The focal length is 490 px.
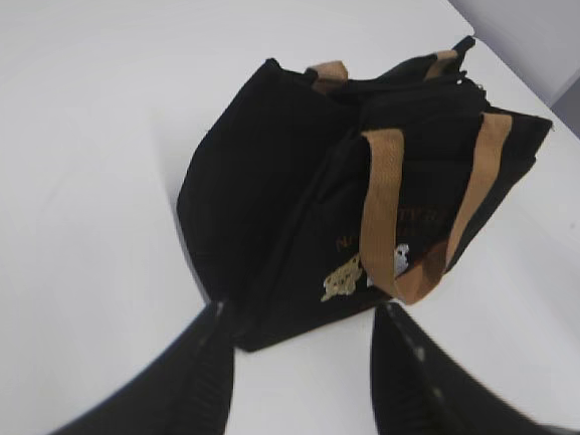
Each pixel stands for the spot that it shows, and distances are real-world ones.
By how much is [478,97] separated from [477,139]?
0.024 m

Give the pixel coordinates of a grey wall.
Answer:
[565, 28]

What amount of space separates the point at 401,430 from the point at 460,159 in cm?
23.7

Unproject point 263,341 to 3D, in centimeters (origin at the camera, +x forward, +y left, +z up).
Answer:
(31.9, 1.7, -7.9)

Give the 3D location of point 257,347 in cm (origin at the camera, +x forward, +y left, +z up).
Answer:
(31.9, 2.1, -8.3)

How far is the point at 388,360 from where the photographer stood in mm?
102

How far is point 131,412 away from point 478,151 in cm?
27.7

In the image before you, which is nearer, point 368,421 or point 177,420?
point 177,420

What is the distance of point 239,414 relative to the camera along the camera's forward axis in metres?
0.296

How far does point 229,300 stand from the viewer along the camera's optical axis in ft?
1.040

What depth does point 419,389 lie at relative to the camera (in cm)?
8.3

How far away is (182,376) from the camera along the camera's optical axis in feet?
0.274

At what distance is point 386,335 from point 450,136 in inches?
8.40

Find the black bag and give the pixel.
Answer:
(304, 180)

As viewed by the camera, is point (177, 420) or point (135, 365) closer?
point (177, 420)

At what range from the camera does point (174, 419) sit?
7.2cm

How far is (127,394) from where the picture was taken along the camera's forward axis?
0.079 metres

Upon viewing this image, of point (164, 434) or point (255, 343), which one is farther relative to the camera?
point (255, 343)

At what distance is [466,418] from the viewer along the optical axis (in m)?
0.072
